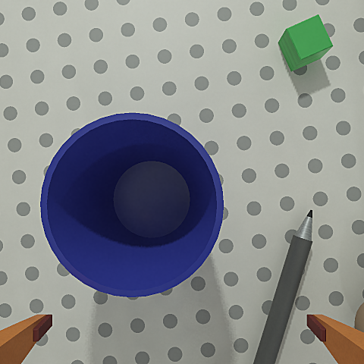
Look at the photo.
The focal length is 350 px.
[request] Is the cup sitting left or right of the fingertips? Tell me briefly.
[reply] Going by the photo, left.
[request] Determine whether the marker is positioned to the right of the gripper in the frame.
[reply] yes
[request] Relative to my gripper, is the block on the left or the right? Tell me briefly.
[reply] Right!
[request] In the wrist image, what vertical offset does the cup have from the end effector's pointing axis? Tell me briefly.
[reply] Target offset 44 millimetres up.
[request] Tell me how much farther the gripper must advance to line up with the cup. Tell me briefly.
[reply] 83 millimetres from the fingertips.
